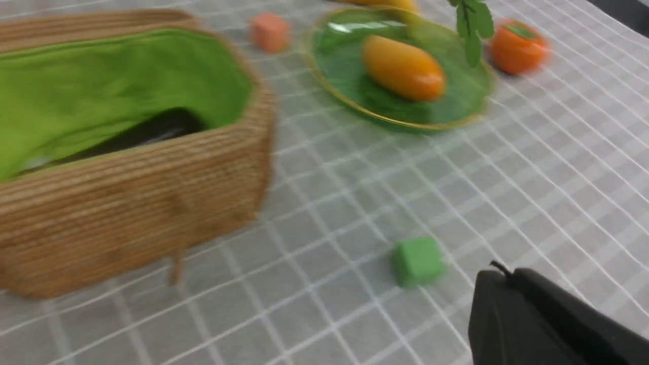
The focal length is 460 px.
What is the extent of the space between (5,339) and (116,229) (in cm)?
12.5

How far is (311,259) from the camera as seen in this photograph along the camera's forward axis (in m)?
0.449

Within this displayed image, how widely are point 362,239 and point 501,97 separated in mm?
364

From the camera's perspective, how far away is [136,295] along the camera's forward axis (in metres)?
0.395

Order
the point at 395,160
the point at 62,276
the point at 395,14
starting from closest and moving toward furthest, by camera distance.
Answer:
the point at 62,276 < the point at 395,160 < the point at 395,14

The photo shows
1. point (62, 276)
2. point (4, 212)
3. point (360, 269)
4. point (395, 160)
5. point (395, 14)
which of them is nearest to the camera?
point (4, 212)

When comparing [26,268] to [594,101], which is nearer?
[26,268]

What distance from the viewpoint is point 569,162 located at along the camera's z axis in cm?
61.5

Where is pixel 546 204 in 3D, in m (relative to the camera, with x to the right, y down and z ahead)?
(0.265, 0.020, 0.557)

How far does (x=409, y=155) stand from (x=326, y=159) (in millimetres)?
108

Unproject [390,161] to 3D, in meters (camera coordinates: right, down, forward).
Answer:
(0.077, -0.033, 0.560)

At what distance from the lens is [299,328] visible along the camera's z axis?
40.2cm

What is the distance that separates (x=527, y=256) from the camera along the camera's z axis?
0.498 metres

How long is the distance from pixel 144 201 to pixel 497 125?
0.491m

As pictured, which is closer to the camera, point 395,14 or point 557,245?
point 557,245

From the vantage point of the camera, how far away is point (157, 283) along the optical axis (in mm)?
406

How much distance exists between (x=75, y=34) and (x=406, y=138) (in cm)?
38.0

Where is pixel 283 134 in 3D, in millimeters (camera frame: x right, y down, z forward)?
(-55, -66, 559)

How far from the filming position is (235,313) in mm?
401

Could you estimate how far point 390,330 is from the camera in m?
0.415

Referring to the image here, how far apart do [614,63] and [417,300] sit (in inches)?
26.03

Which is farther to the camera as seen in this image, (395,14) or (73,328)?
(395,14)

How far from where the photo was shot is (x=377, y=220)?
49.6 cm
